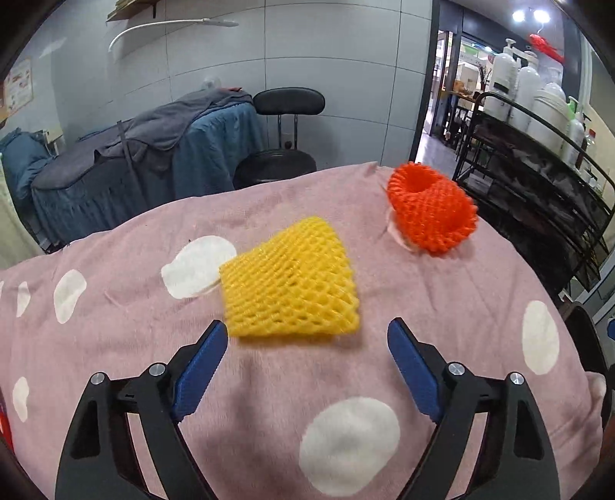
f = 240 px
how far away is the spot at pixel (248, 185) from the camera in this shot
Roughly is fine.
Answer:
The spot at pixel (248, 185) sits about 80 centimetres away.
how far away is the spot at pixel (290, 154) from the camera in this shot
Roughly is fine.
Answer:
The spot at pixel (290, 154) sits about 92 centimetres away.
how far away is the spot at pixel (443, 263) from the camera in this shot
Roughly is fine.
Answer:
The spot at pixel (443, 263) sits about 17 centimetres away.
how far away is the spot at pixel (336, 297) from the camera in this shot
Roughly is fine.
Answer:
The spot at pixel (336, 297) sits about 13 centimetres away.
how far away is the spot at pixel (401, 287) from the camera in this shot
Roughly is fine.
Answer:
The spot at pixel (401, 287) sits about 16 centimetres away.
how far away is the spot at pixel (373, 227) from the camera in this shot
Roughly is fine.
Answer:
The spot at pixel (373, 227) sits about 20 centimetres away.
